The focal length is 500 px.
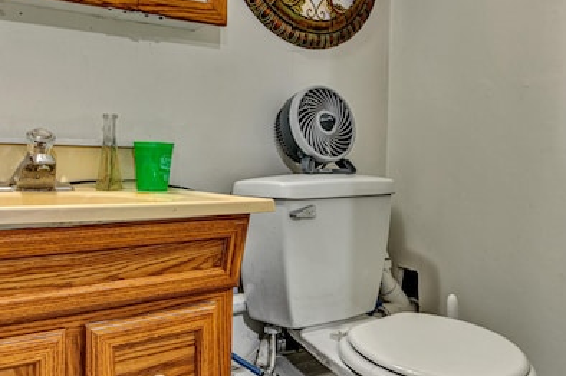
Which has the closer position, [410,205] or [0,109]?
[0,109]

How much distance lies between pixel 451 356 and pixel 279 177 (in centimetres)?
59

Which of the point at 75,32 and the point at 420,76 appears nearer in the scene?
the point at 75,32

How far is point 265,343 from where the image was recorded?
1328 mm

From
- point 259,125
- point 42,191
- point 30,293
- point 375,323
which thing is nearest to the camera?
point 30,293

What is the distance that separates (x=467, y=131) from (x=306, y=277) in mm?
700

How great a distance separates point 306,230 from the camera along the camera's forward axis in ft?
4.11

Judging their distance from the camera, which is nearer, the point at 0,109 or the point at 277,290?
the point at 0,109

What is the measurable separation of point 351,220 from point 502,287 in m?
0.50

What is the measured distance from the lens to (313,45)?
157 centimetres

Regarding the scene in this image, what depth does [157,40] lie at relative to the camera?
4.15 feet

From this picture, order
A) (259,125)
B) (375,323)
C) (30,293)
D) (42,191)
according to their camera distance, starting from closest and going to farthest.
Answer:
(30,293), (42,191), (375,323), (259,125)

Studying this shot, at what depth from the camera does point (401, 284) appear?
1740 millimetres

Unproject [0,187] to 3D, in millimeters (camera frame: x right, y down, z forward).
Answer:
(-608, -1, 1027)

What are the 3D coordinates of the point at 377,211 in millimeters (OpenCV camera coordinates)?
(254, 64, 1390)

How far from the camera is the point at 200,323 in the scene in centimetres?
85

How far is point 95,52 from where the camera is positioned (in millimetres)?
1172

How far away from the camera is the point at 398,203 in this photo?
1.76 meters

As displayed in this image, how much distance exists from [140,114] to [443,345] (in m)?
0.89

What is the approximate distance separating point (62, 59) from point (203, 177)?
468 millimetres

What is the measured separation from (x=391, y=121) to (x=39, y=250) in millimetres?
1372

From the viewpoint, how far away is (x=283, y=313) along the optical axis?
4.14 ft

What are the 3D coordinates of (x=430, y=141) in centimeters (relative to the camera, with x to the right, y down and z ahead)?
(47, -15, 166)
